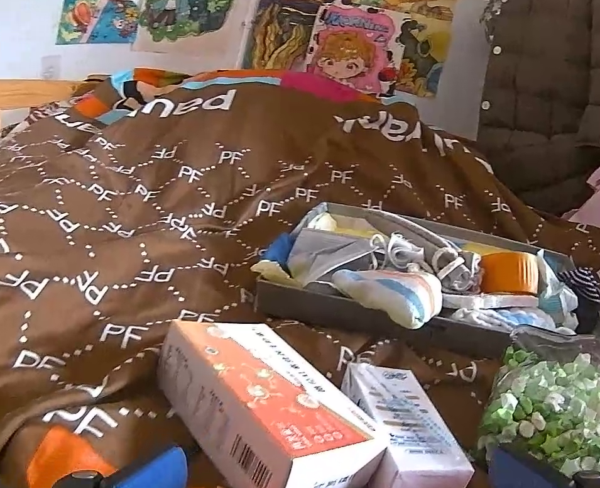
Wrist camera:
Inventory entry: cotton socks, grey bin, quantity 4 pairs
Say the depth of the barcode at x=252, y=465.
20.4 centimetres
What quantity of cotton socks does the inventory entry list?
The entry lists 4 pairs of cotton socks.
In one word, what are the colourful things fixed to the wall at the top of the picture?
Posters
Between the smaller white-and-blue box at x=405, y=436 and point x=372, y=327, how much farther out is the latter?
15.7 centimetres
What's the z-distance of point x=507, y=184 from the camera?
89.5 centimetres
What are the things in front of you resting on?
They are resting on a brown patterned bedspread.
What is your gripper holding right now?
The gripper doesn't appear to be holding anything.
